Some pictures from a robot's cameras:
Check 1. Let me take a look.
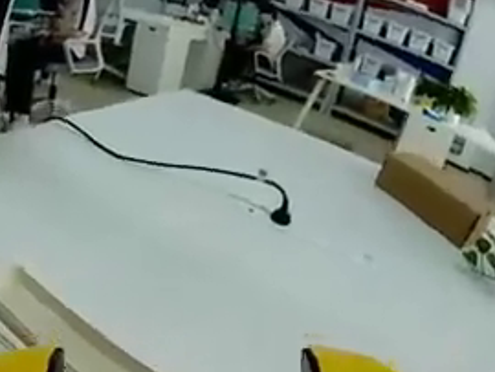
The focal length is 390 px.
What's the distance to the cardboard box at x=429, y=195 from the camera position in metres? approx. 0.88 m
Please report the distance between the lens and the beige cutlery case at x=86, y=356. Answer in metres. approx. 0.32 m
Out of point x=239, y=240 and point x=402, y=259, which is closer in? point x=239, y=240
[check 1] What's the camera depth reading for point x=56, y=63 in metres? approx. 2.27 m
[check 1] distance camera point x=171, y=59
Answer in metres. approx. 3.84 m
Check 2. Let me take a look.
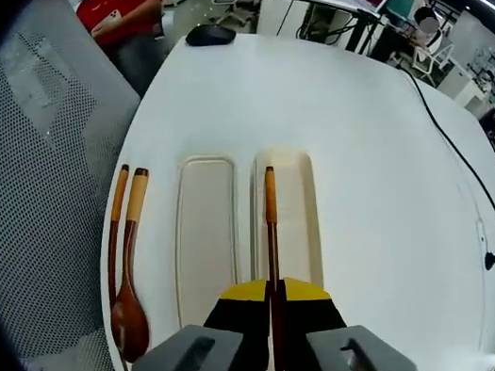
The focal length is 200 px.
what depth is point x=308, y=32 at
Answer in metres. approx. 1.82 m
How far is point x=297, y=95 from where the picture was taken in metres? approx. 0.25 m
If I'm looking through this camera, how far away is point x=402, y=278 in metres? approx. 0.15 m
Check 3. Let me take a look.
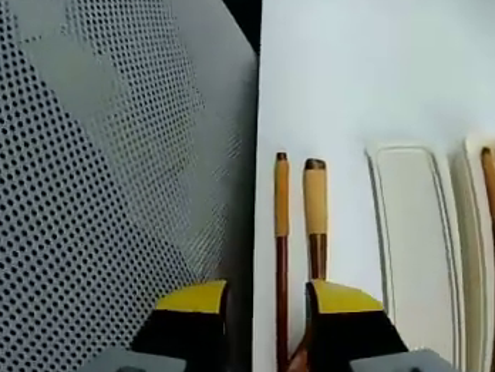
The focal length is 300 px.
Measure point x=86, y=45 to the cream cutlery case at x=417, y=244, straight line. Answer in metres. approx. 0.23 m
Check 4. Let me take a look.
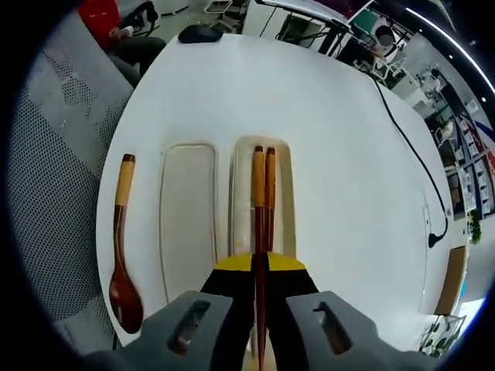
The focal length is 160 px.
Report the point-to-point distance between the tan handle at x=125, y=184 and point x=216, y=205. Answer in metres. approx. 0.10 m
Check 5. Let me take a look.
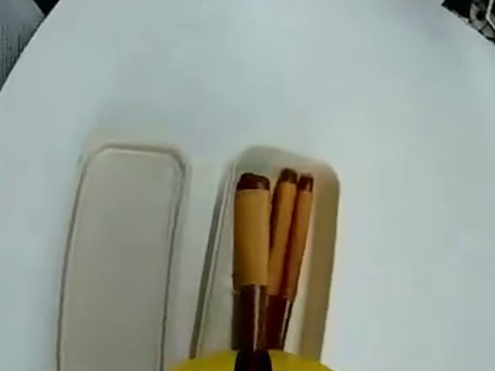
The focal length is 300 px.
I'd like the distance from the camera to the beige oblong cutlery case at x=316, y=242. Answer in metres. approx. 0.14 m
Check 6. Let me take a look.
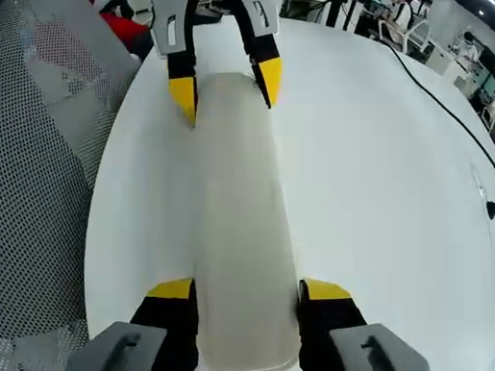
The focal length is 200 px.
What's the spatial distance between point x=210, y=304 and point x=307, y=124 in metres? approx. 0.18 m
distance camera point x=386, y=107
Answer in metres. approx. 0.23 m
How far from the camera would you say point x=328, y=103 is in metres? approx. 0.21 m
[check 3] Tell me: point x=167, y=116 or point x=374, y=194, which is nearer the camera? point x=167, y=116
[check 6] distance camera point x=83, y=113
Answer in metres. approx. 0.16 m
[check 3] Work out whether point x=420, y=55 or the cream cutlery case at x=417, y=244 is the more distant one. point x=420, y=55
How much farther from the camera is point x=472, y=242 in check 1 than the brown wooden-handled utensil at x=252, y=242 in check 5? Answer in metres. 0.68 m
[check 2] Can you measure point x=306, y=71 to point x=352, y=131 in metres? approx. 0.14 m
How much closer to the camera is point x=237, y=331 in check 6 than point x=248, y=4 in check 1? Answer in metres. 3.93 m
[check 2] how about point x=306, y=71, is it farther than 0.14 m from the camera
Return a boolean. true
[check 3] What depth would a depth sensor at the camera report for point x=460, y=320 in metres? approx. 0.16 m
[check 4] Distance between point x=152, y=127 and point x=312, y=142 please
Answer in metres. approx. 0.20 m
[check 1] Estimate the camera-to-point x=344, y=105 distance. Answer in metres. approx. 4.93 m
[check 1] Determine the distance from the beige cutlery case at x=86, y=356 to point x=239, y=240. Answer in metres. approx. 0.31 m
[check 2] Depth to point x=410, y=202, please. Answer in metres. approx. 0.19 m
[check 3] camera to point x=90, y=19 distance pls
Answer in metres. approx. 0.10 m
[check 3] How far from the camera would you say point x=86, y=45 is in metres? approx. 0.11 m
